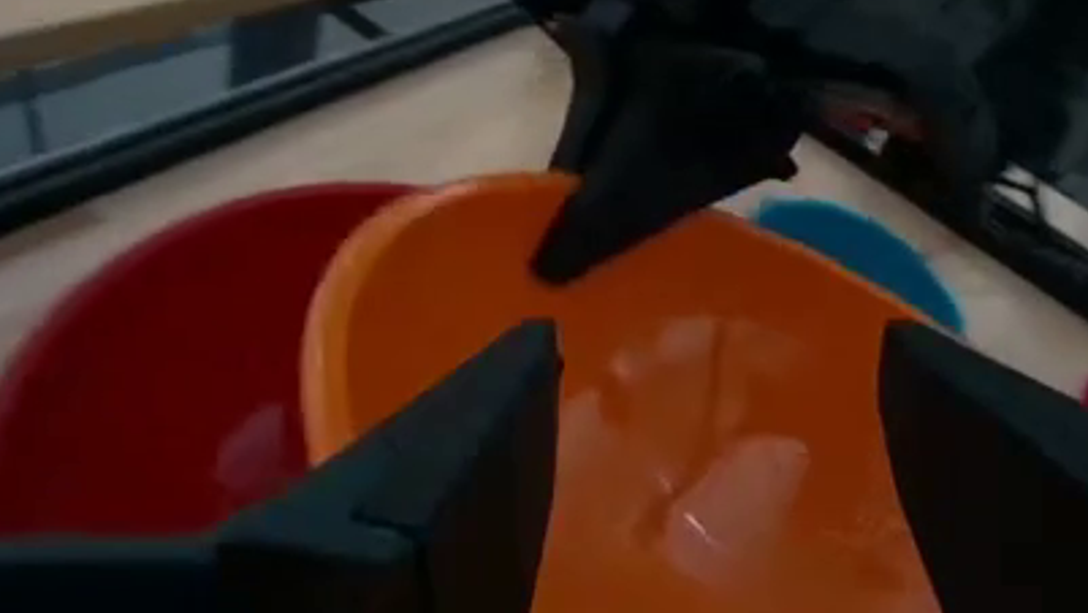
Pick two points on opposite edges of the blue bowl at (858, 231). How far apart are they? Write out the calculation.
Physical size ~ 12.6 cm
Opposite edges: (777, 201), (953, 298)
Size in the image = sqrt((953 - 777)**2 + (298 - 201)**2) = 201 px
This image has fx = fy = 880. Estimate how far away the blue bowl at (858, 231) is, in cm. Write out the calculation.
Depth = focal length * physical size / size in the image = 880 * 12.6 / 201 = 55.2 cm
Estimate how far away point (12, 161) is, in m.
0.43
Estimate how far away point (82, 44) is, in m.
0.50
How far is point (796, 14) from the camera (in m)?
0.24
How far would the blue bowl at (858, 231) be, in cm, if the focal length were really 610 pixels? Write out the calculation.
Depth = focal length * physical size / size in the image = 610 * 12.6 / 201 = 38.2 cm
